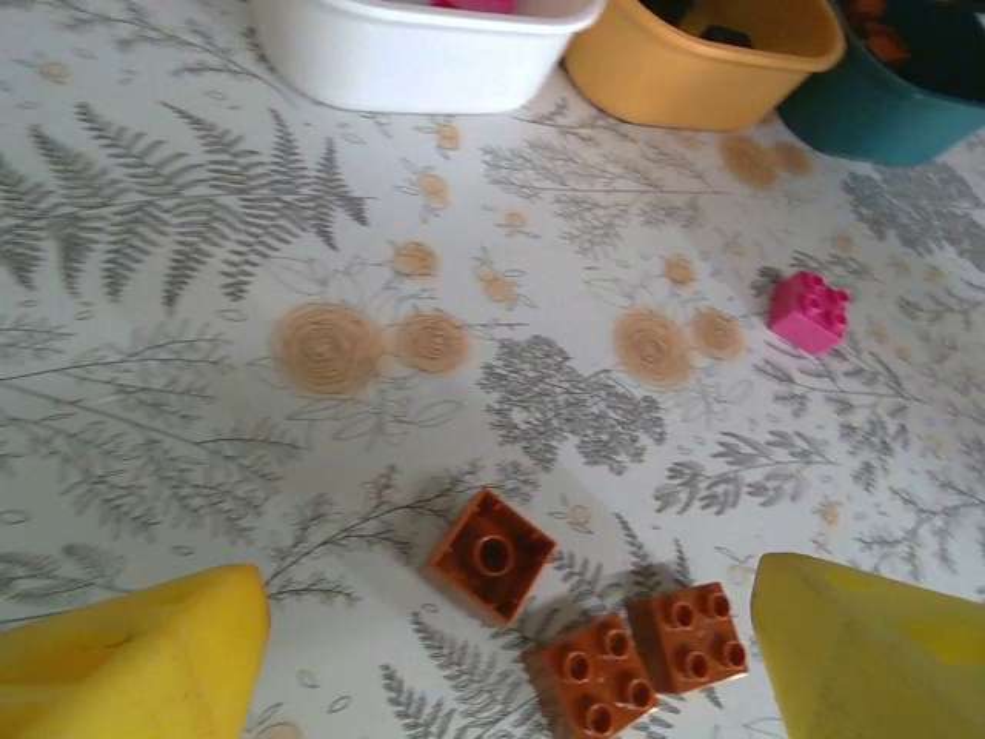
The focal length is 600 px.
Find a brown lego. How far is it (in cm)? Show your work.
Pixel: (590, 678)
Edge pixels: (542, 705), (641, 662)
Size in the image = √((641 - 542)² + (705 - 662)²) = 108 px
Actual size ≈ 3.5 cm
Depth = focal length × actual size / size in the image = 600 × 3.5 / 108 = 19.4 cm
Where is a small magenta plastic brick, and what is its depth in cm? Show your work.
Pixel: (808, 311)
Edge pixels: (774, 290), (844, 332)
Size in the image = √((844 - 774)² + (332 - 290)²) = 82 px
Actual size ≈ 4.1 cm
Depth = focal length × actual size / size in the image = 600 × 4.1 / 82 = 30.0 cm
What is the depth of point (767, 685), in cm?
22.9
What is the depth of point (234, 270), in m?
0.229
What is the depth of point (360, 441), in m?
0.217
